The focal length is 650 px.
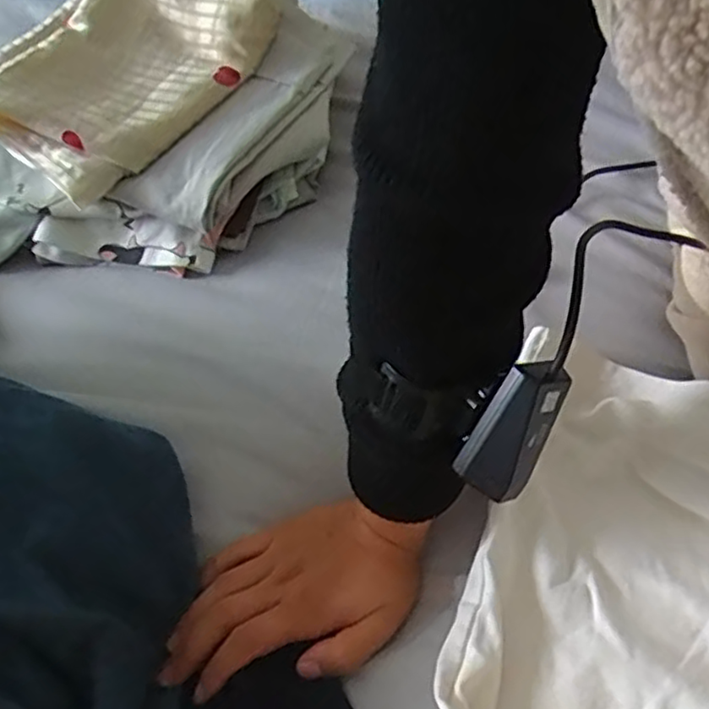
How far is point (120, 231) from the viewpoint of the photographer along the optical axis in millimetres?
546

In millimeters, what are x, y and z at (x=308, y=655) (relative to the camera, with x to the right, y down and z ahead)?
(-26, 166, 364)

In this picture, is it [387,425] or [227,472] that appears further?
[227,472]

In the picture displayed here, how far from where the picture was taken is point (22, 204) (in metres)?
0.539

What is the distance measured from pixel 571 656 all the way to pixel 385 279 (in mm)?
218

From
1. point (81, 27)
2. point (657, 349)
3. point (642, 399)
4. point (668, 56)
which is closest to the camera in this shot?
point (668, 56)

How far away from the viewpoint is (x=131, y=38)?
0.555 m

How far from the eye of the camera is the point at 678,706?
31.6cm

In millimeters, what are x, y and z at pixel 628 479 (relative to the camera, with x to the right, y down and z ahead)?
(172, 79, 413)

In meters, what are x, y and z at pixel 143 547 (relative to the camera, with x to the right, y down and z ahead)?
(-0.118, 0.108, 0.368)

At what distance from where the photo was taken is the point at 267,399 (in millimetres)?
468

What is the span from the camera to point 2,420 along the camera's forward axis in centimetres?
35.7

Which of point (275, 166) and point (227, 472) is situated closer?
point (227, 472)

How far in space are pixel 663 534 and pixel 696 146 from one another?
25.9 centimetres

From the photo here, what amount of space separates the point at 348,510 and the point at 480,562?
0.297 feet

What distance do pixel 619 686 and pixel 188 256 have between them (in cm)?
41.4

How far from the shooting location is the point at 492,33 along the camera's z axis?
0.254m

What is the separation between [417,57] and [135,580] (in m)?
0.299

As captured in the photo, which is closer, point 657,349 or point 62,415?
point 62,415

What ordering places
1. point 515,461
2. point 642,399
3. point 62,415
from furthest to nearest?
point 642,399, point 62,415, point 515,461

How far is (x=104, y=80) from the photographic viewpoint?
537 mm

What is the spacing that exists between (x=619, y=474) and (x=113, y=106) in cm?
46.7

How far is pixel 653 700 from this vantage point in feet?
1.050
